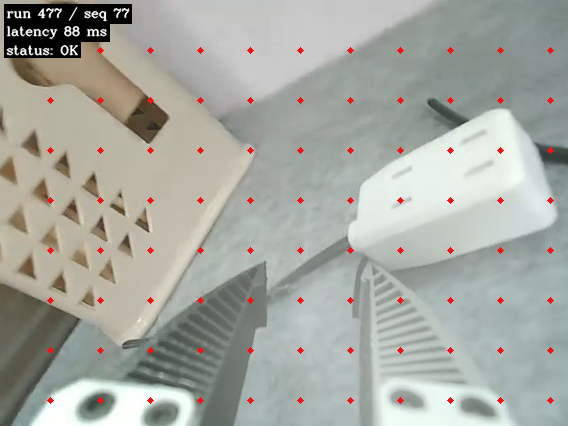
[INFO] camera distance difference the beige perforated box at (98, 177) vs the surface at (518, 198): 0.164 metres
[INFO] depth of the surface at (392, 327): 0.095 metres
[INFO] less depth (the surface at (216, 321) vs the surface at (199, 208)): The surface at (216, 321)
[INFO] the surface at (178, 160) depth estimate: 0.312 metres
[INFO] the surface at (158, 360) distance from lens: 0.089 metres
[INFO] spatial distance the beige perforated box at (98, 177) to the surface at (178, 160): 0.059 metres
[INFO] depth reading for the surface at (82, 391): 0.074 metres
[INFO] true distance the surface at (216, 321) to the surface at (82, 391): 0.037 metres
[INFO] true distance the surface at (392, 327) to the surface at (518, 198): 0.058 metres
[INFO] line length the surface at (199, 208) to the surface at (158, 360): 0.240 metres
